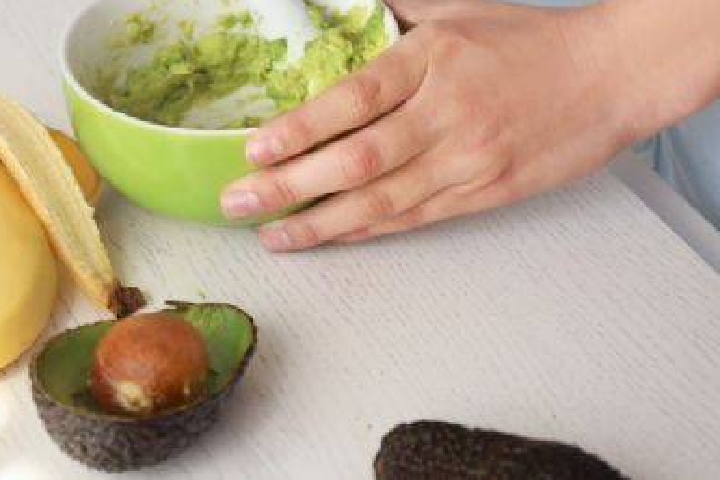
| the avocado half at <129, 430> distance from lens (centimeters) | 99.6 |
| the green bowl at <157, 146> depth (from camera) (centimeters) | 109.9 |
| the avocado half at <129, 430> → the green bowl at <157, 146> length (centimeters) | 14.4 |
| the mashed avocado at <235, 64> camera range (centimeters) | 119.5 |
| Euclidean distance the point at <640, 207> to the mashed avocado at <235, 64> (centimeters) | 18.2 |
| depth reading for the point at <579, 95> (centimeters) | 111.0 |
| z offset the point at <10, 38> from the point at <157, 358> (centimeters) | 26.8 |
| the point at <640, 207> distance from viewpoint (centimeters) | 115.5 |
